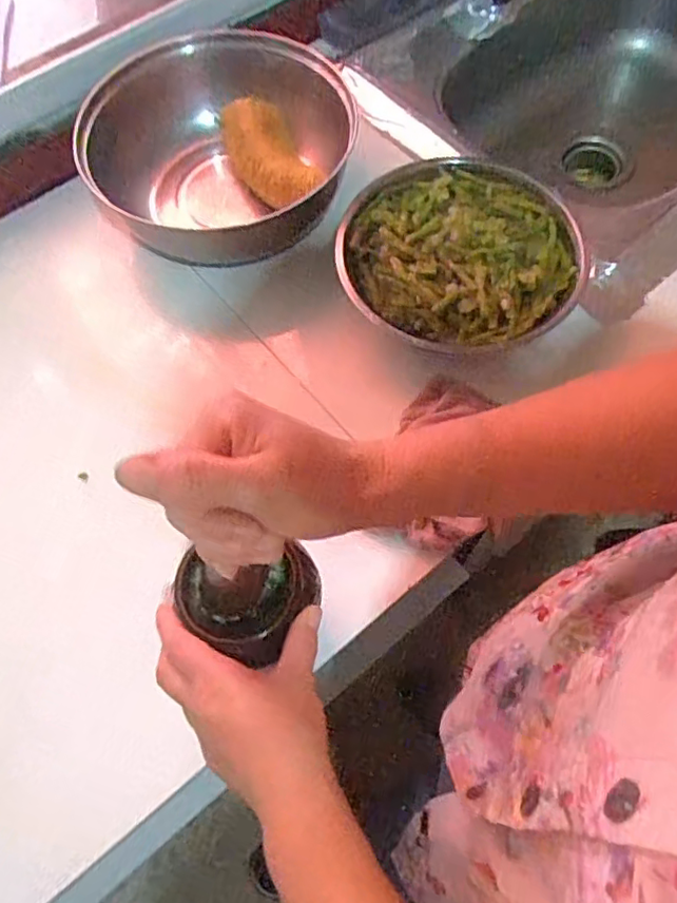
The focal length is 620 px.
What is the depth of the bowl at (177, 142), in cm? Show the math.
Opposite edges: (72, 137), (357, 137)
True size ≈ 29.7 cm
Size in pixels = 357 − 72 = 285 px
Distance = focal length × true size ÷ size in pixels = 620 × 29.7 ÷ 285 = 64.6 cm
